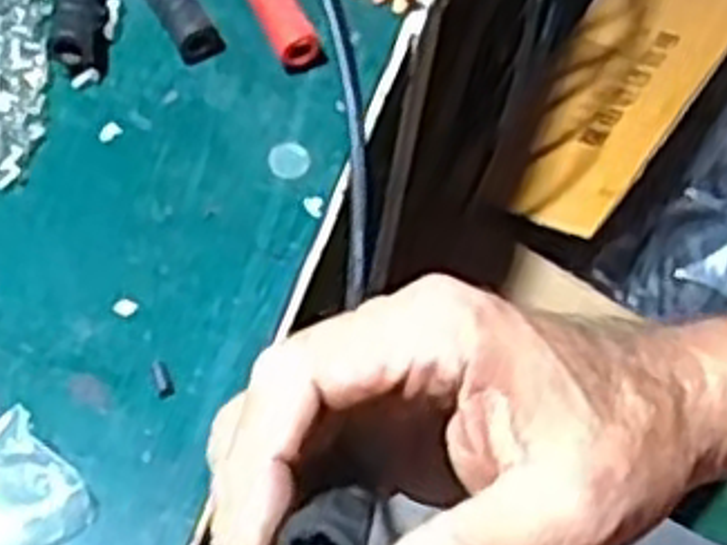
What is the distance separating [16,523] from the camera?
1.744 feet

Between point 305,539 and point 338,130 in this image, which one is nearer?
point 305,539

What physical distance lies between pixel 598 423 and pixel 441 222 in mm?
866

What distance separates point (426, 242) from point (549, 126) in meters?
0.174

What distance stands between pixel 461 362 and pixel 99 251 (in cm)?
33.2

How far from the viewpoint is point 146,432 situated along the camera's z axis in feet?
1.866

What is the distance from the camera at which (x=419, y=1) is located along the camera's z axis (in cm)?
71.7

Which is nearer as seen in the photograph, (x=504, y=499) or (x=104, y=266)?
(x=504, y=499)

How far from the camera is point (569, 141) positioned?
123.0 centimetres

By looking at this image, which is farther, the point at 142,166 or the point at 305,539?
the point at 142,166

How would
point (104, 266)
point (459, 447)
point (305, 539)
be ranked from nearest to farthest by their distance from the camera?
point (305, 539) < point (459, 447) < point (104, 266)

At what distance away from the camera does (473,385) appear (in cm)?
32.2

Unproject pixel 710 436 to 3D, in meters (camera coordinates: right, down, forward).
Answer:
(0.094, 0.045, 0.358)

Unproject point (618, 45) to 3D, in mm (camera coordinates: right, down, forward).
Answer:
(252, -226, 1309)

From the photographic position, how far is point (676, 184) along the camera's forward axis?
1.338 m

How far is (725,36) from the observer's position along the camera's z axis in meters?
1.340

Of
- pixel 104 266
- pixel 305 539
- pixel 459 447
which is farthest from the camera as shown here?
pixel 104 266

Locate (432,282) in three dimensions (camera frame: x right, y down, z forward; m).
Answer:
(0.017, 0.003, 0.328)

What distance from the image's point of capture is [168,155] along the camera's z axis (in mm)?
646

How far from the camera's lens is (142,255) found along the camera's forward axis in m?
0.614

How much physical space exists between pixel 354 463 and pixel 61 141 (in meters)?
0.332

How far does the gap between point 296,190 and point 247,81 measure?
7.5 centimetres
